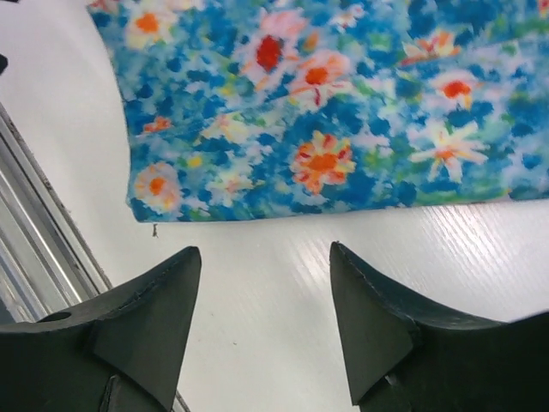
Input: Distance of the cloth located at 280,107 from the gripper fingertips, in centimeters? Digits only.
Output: 12
